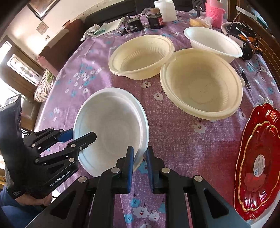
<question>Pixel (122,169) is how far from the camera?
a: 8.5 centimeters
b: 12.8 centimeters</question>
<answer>a</answer>
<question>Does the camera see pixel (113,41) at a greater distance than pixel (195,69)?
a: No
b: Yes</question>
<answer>b</answer>
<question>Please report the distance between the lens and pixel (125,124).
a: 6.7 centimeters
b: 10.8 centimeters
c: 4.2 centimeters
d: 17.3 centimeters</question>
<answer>d</answer>
